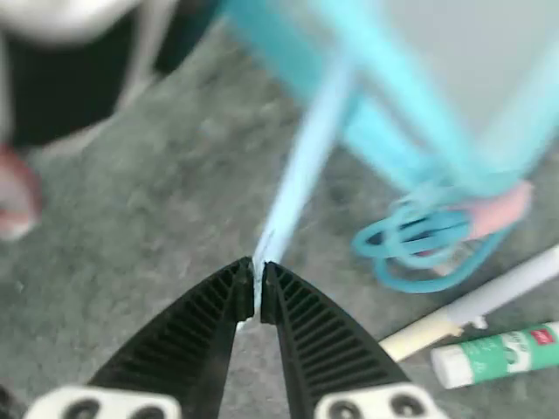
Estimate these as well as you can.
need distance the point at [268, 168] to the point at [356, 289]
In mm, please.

approximately 76 mm

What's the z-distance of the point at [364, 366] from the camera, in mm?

approximately 87 mm

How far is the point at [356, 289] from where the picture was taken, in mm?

approximately 201 mm

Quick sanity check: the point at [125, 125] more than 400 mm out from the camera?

nope

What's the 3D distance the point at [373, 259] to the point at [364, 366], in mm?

approximately 114 mm

